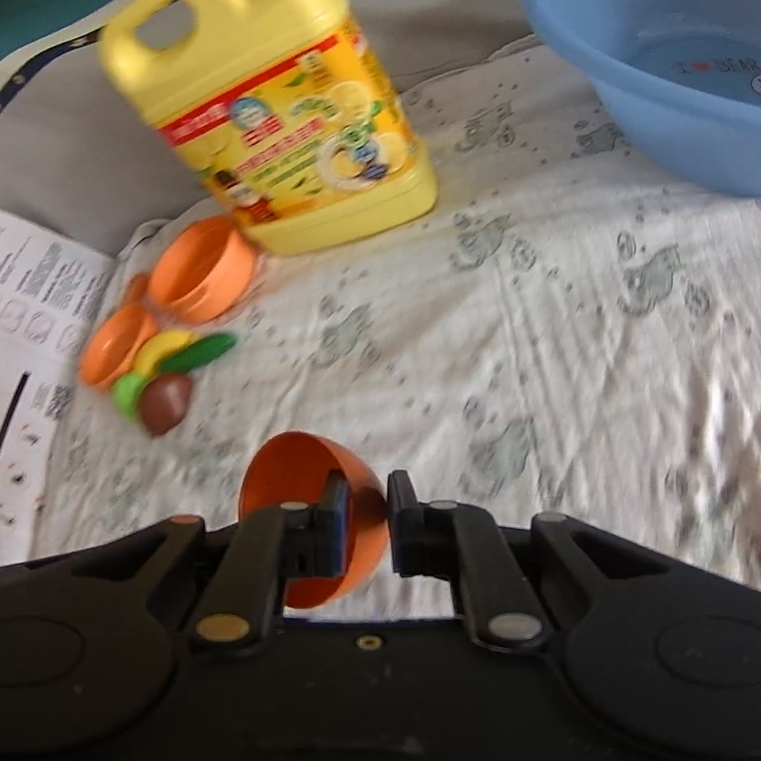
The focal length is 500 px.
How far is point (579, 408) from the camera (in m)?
0.222
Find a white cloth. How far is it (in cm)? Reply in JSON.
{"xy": [606, 341], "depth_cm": 22.9}
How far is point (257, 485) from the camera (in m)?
0.168
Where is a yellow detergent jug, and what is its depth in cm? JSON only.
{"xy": [275, 99], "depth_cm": 25.3}
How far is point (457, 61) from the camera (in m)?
0.352
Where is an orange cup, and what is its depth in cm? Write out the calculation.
Position in the image: (227, 259)
Endpoints: (168, 310), (240, 232)
Span in pixels = sqrt((240 - 168)**2 + (310 - 232)**2) = 106 px
True span ~ 8.2 cm
Distance from the camera = focal length * true span / span in pixels = 500 * 8.2 / 106 = 38.7 cm
